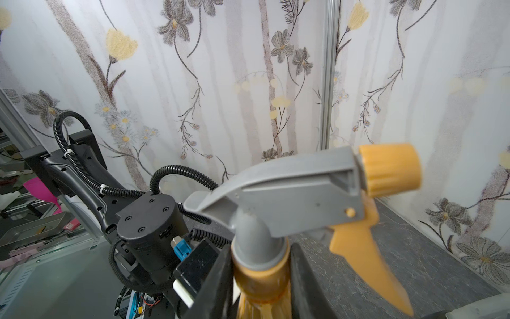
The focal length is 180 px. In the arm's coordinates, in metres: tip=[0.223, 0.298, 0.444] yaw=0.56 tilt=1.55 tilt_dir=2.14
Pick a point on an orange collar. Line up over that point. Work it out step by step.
Orange collar: pixel (262, 278)
Going straight down, the gripper lands at: (259, 257)
Gap right in the picture ≈ 0.002 m
Gap up in the picture ≈ -0.014 m
Picture right, in the arm's axes = (cos(yaw), sin(yaw)) = (cos(0.56), sin(0.56)) = (0.847, 0.531)
Picture up, in the arm's axes = (-sin(yaw), cos(yaw)) = (-0.531, 0.847)
Move = gap right × picture right + gap up × picture up = 0.002 × (0.847, 0.531) + (-0.014) × (-0.531, 0.847) = (0.009, -0.011) m
Target = tip + move = (0.223, 0.298) + (0.009, -0.011) = (0.232, 0.287) m
Length of the move = √(0.009² + (-0.011)²) = 0.014 m
Lined up already (within 0.02 m)? 0.014 < 0.02, so yes
